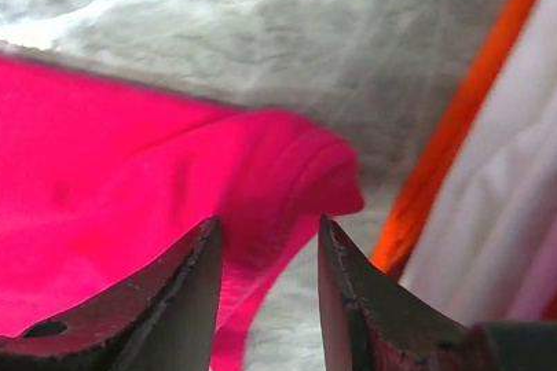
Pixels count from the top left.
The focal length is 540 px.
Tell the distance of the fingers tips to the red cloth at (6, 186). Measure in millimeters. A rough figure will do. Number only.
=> 81
